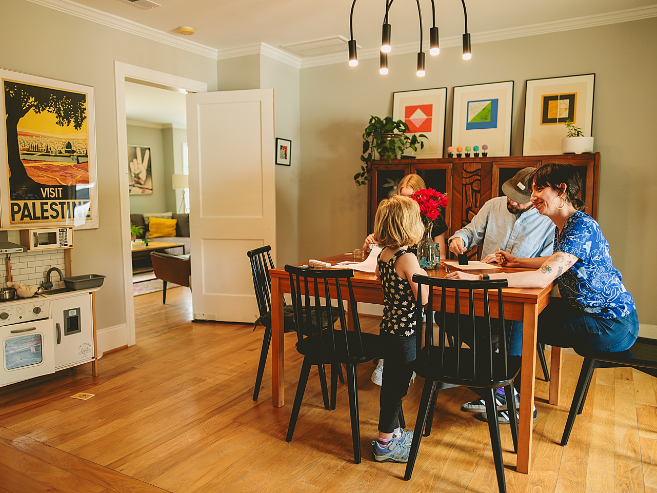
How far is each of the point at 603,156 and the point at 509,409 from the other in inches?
106

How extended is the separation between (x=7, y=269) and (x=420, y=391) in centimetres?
275

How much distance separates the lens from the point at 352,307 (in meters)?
2.33

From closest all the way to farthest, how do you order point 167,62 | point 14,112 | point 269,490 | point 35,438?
point 269,490 < point 35,438 < point 14,112 < point 167,62

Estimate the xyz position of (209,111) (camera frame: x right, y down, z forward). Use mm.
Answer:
(-1115, -1268, 4605)

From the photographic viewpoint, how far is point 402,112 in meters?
4.72

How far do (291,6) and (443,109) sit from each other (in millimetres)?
1667

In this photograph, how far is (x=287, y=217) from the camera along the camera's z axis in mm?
5155

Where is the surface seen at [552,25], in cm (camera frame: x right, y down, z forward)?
(183, -181, 410)

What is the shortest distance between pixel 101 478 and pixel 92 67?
2964 mm

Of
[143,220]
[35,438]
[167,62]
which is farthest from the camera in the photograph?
[143,220]

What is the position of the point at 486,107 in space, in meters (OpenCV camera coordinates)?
(1.38, -1.21, 4.38)

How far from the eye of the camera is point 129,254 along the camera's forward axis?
13.3ft

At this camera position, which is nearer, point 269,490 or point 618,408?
point 269,490

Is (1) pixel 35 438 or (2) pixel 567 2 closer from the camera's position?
(1) pixel 35 438

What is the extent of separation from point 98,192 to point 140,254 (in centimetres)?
388

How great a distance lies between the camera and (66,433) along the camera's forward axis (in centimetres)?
253

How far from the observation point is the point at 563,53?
4123 millimetres

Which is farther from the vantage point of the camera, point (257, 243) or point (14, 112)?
point (257, 243)

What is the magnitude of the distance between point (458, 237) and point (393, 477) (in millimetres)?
1571

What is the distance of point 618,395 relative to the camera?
3.07m

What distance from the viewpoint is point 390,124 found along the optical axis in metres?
4.40

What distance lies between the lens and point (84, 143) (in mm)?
3658
